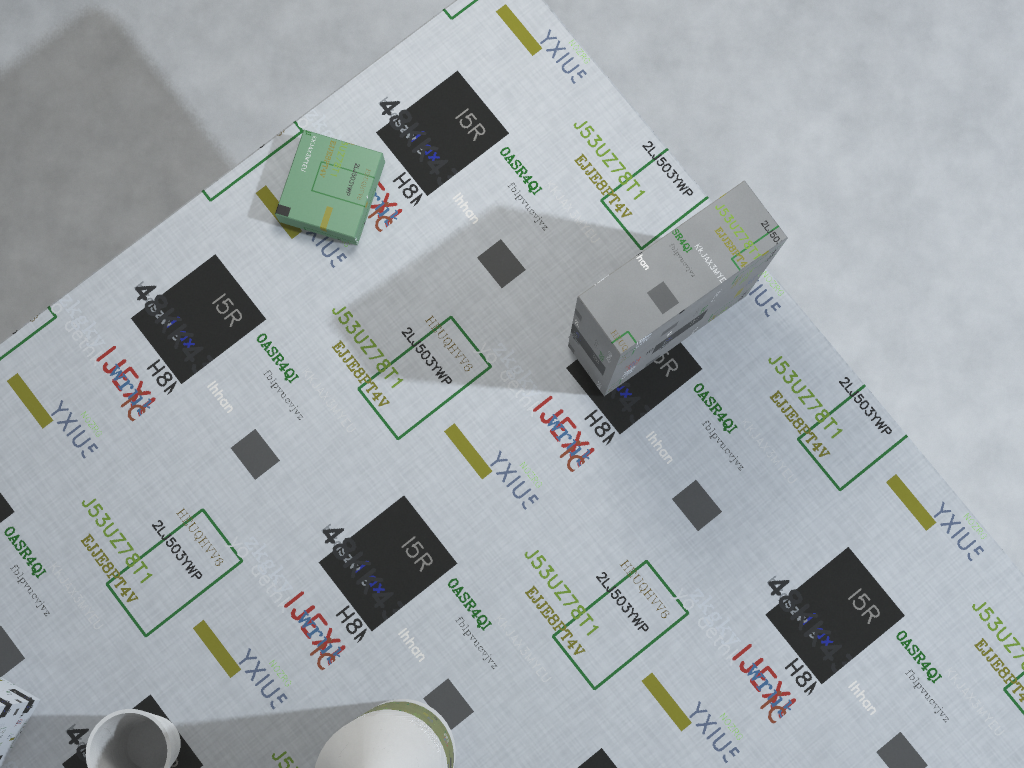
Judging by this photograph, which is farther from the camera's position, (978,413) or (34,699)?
(978,413)

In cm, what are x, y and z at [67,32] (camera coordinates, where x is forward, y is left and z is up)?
(204.7, 57.7, 45.7)

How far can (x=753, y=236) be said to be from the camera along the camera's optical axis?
44.96 inches

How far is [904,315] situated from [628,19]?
20.53 inches

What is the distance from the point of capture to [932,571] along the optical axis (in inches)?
51.76

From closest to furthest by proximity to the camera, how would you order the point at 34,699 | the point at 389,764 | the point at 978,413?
the point at 389,764
the point at 34,699
the point at 978,413

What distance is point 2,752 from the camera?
1.272 metres

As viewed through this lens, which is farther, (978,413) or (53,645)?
(978,413)

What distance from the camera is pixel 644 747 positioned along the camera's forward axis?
1294mm

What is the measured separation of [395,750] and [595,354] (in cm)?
35.9

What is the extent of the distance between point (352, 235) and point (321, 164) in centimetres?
6.8

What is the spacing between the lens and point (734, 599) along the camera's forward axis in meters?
1.311

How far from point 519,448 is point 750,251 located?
0.964 ft

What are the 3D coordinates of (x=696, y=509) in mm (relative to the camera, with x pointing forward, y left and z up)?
(1323, -155, -105)

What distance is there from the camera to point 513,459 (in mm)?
1329

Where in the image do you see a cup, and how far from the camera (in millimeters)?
(133, 741), 1291 millimeters

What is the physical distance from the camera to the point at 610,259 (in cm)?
135.5

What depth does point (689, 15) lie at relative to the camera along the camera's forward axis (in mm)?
2049
